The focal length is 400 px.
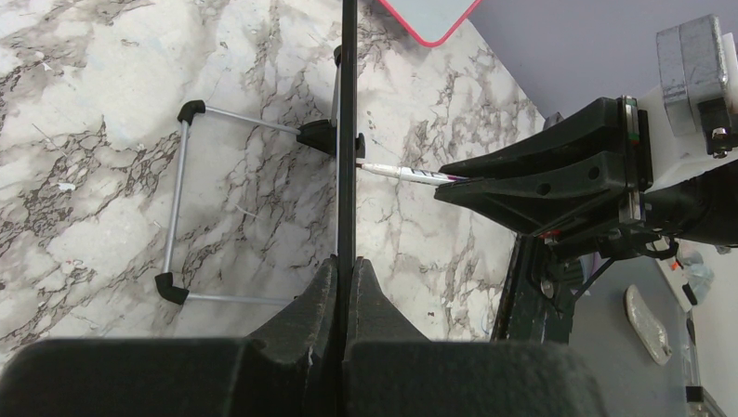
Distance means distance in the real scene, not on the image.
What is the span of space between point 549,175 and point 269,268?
0.22 meters

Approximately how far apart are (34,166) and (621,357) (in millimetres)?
778

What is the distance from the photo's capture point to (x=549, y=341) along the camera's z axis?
52.7 centimetres

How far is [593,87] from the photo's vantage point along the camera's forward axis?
2.402 feet

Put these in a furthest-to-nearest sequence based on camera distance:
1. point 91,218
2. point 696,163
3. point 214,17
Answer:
point 214,17 > point 91,218 > point 696,163

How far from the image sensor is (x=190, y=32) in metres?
0.34

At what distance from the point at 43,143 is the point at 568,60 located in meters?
0.76

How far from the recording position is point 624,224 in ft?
0.74

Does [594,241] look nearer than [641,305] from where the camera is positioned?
Yes

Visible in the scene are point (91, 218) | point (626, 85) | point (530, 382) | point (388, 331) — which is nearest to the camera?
point (530, 382)

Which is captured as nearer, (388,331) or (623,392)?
(388,331)

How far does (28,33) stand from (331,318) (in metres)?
0.32

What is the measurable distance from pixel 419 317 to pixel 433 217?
119 millimetres

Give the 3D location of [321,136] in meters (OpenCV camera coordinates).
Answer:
(-0.045, -0.067, 0.379)

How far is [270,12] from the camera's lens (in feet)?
1.35

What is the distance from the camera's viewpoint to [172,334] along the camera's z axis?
0.864 feet

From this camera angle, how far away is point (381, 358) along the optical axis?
0.108 feet

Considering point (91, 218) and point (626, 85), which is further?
point (626, 85)

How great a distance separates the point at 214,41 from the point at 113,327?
25.0cm

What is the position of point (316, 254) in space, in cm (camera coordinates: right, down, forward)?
(-4.6, 4.0, 35.3)

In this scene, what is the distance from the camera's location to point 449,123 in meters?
0.55

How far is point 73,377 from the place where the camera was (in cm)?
3.1

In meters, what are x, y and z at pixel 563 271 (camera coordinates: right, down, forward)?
(0.295, 0.096, 0.606)
